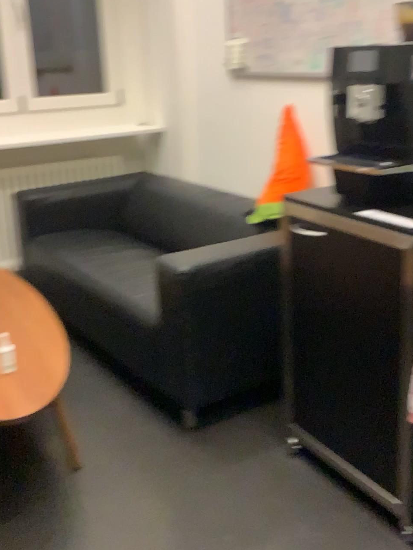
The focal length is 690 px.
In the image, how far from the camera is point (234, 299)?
2.35 meters

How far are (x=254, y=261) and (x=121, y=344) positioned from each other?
2.93 ft

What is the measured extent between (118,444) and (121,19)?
2.58m

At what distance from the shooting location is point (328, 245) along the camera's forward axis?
2.06m

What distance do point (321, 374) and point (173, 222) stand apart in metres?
1.42

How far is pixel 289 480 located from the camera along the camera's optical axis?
2.28 m

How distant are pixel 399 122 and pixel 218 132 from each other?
164cm

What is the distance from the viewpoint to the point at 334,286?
208 cm

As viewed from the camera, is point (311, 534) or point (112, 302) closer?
point (311, 534)

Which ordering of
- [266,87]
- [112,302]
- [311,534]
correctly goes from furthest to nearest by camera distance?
[266,87]
[112,302]
[311,534]

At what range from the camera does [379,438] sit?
2.00m

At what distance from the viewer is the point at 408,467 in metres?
1.85

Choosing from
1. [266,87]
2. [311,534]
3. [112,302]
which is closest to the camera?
[311,534]

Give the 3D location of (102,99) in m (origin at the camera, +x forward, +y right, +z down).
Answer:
(4.18, -0.64, -1.07)

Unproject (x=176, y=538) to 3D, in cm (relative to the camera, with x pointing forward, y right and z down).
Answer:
(204, -9, 75)

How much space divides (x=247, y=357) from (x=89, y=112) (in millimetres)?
2258

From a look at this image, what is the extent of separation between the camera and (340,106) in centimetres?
190

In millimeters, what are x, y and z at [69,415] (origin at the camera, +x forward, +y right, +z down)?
(2698, -522, 536)

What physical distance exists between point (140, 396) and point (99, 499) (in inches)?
25.6

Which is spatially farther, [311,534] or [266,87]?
[266,87]

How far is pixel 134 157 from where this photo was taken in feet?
13.6

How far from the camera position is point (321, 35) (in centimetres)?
270
